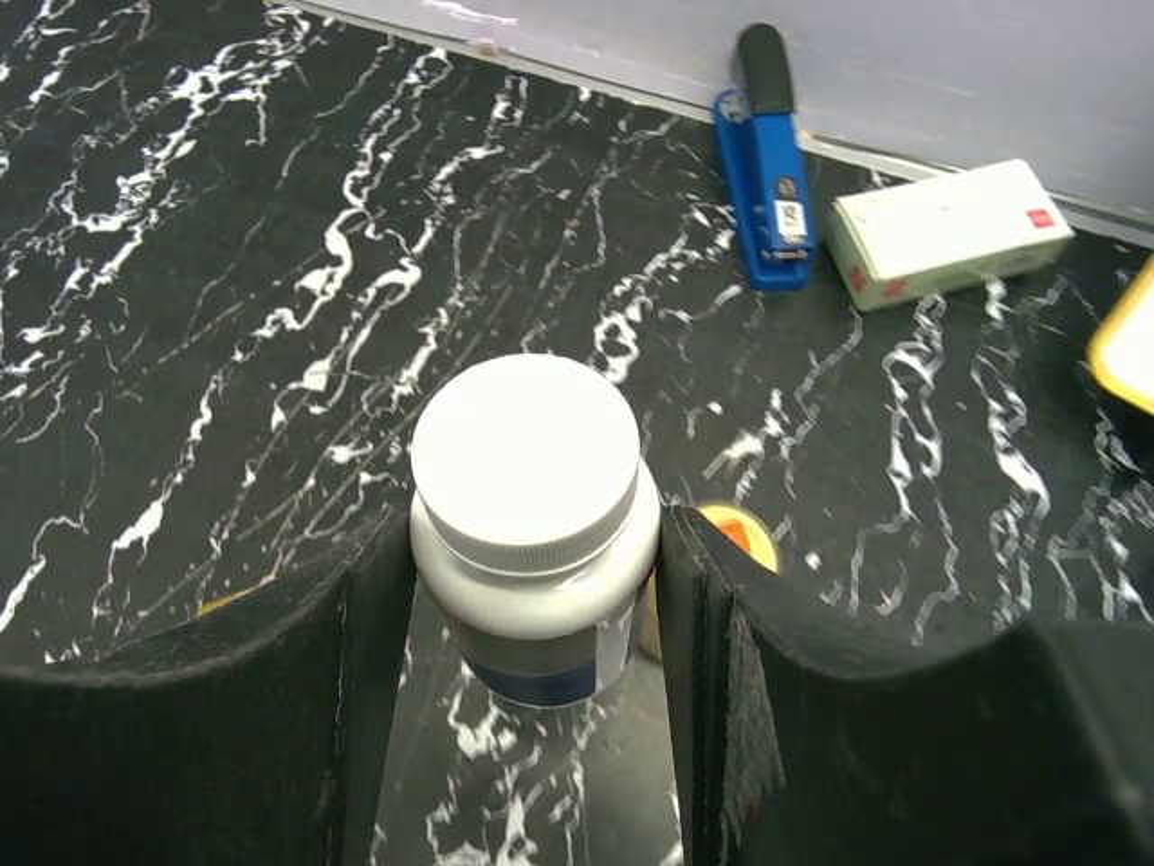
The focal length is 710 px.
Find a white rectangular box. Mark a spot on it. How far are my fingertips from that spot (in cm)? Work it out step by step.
Where the fingertips would meet: pixel (539, 519), depth ≈ 14.9 cm
White rectangular box: pixel (947, 233), depth ≈ 37.3 cm
Ahead = object depth - fingertip depth = 37.3 - 14.9 = 22.4 cm
Right of the fingertips ≈ 20.4 cm
Down from the fingertips ≈ -12.6 cm
Distance = √(ahead² + right² + down²) = √(22.4² + 20.4² + (-12.6)²) = 32.8 cm
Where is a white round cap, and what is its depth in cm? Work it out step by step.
Pixel: (527, 446)
Edges: (412, 464), (639, 464)
Size in pixels = 639 - 412 = 227 px
Actual size ≈ 3.8 cm
Depth = focal length × actual size / size in pixels = 710 × 3.8 / 227 = 11.9 cm
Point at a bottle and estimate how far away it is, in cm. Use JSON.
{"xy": [534, 518], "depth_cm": 11.3}
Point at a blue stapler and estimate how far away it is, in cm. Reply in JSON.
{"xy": [763, 161], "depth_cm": 38.1}
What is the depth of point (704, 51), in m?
0.448
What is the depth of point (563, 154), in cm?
43.8
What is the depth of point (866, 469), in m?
0.356
